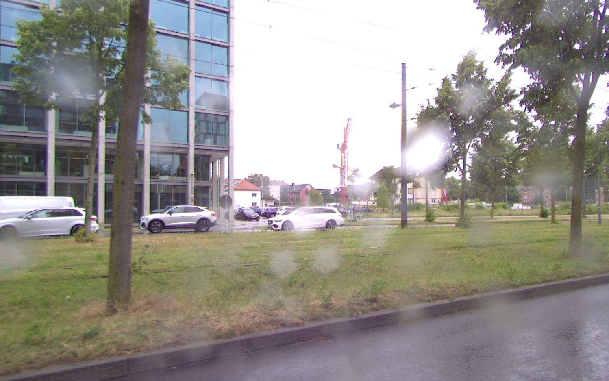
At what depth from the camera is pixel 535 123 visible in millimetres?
31476

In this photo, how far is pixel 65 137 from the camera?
34094mm

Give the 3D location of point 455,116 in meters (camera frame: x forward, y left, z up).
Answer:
(22.94, -8.68, 4.06)

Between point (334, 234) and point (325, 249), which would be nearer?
point (325, 249)

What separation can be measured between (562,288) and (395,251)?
14.2ft

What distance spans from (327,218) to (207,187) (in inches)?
842

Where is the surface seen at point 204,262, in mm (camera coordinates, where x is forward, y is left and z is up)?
(8655, 2156, -1504)

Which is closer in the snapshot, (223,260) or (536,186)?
(223,260)

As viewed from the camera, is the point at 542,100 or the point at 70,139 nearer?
the point at 542,100

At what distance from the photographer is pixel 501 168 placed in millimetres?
45134

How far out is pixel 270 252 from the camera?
33.8 feet

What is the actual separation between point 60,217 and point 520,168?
161ft

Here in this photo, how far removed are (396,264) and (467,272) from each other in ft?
5.85

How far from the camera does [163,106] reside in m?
15.0

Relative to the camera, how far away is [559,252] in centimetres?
950

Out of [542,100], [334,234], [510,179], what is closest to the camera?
[542,100]

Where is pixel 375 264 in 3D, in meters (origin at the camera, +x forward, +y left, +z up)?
(8.54, -1.51, -1.53)

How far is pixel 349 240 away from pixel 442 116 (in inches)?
466

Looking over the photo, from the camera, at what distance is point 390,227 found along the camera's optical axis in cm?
1980

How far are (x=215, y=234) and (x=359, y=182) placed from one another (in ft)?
69.4

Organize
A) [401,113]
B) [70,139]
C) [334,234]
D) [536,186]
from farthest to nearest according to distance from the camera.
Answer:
[536,186] → [70,139] → [401,113] → [334,234]

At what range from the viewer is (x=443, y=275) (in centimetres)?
667

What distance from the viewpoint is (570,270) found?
7226mm
